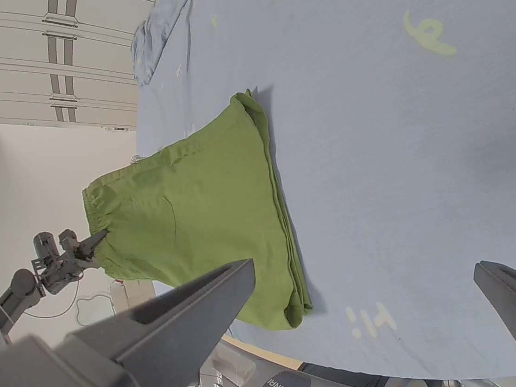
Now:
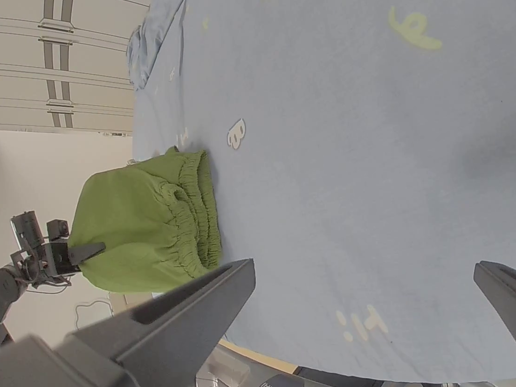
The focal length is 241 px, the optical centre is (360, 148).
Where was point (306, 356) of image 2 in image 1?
[314, 353]
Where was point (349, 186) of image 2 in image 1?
[362, 187]
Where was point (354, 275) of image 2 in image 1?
[364, 274]
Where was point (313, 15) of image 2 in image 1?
[326, 16]
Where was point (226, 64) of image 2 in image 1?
[236, 62]
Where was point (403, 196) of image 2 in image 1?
[416, 198]
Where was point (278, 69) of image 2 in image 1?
[290, 69]
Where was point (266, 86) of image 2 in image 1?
[278, 86]
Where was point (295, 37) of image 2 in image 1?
[308, 38]
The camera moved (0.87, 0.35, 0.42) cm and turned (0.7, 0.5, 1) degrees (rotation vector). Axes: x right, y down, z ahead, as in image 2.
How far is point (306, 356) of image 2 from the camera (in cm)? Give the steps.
Match in image 1: (314, 353)
Lens distortion: too large to triangulate
Depth ≈ 20.7 cm
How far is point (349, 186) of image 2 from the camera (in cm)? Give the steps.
Match in image 1: (362, 187)
Lens distortion: small
Corrected for the turn = (362, 187) rotated by (-0.7, -0.5, -1) degrees = (361, 190)
Shift in x = 361 − 349 = 12 px
Pixels from centre = 361 − 360 = 1 px
Depth = (focal length × move right − pixels from centre × move ahead) ÷ shift = (241 × 0.87 − 1 × 0.42) ÷ 12 = (209.67 − 0.42) ÷ 12 = 209.25 ÷ 12 = 17.4 cm
